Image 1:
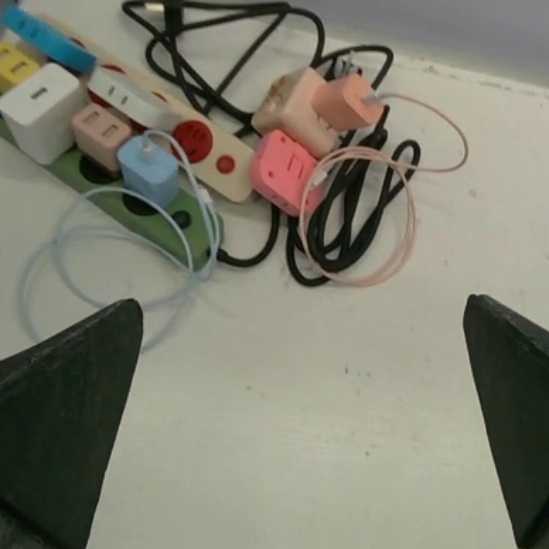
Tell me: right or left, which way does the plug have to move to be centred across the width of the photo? right
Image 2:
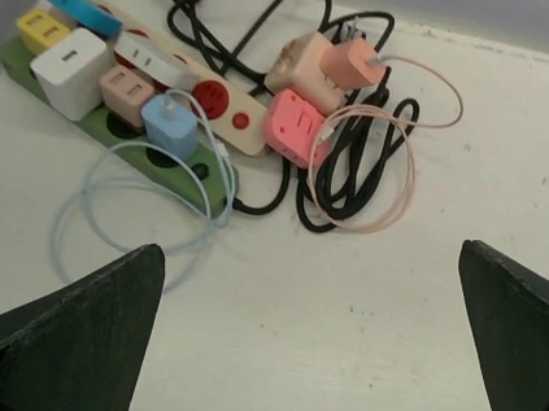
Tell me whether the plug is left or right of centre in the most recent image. left
